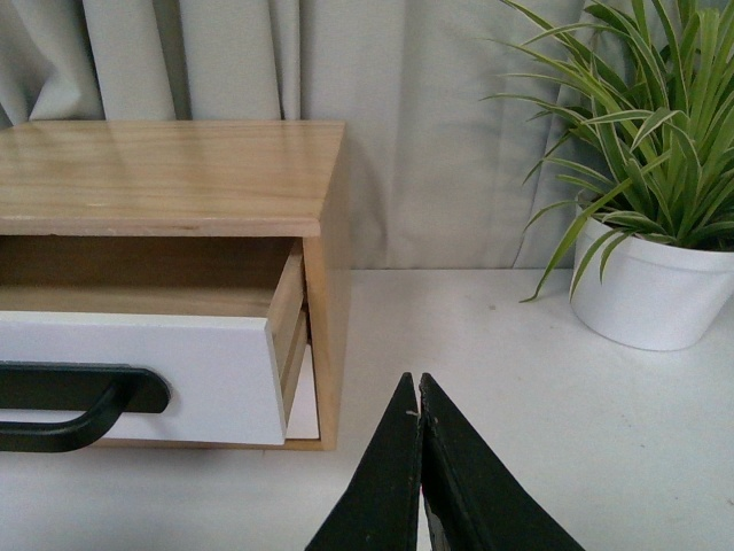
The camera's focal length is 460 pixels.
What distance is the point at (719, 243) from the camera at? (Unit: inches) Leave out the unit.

17.2

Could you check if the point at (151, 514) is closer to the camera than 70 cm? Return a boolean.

true

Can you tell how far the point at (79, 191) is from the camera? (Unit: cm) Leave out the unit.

31.3

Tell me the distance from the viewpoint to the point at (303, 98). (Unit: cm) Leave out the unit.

50.8

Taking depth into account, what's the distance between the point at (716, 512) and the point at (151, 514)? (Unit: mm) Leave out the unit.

419

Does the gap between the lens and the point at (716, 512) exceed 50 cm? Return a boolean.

false

